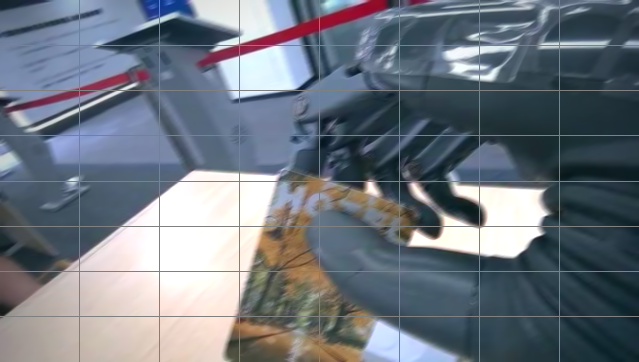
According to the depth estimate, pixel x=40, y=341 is 37.9 cm from the camera.
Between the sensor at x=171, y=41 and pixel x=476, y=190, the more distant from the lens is the sensor at x=171, y=41.
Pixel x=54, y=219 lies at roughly 269.3 cm from the camera.
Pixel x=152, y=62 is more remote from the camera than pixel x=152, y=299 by 88.2 cm.
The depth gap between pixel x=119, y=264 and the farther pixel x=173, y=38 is 71.5 cm.
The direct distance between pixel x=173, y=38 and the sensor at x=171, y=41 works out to 2.7 cm.
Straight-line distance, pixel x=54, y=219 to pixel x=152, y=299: 307.0 cm.
